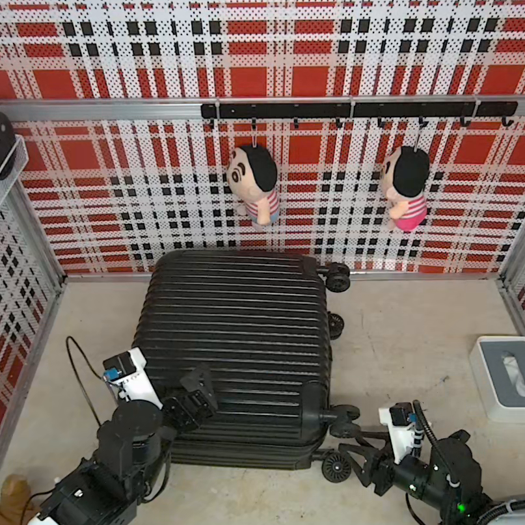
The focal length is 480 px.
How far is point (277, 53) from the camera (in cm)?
85.7
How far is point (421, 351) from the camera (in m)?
1.083
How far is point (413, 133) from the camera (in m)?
0.986
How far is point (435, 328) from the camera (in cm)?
111.8
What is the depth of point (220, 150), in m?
1.016
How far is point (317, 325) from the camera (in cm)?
86.8
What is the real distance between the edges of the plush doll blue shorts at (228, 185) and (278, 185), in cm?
10.5
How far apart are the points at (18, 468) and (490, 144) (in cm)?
115.3
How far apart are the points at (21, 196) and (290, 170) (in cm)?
60.3
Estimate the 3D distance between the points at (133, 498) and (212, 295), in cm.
47.2
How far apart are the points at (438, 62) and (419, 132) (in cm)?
14.2
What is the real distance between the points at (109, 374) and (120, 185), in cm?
60.9
